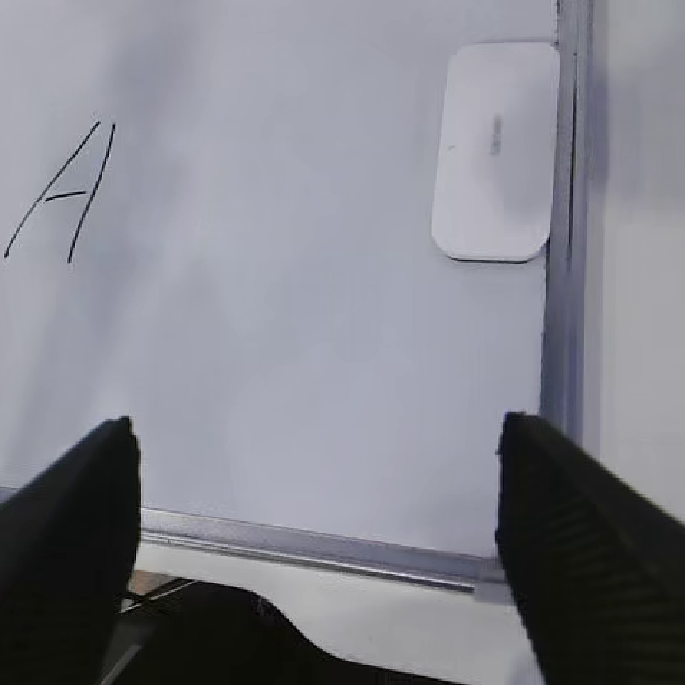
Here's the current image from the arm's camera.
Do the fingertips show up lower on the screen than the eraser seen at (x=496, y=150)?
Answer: yes
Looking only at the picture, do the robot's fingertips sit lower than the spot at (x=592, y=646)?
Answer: no
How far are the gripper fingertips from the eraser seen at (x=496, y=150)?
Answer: 11.7 in
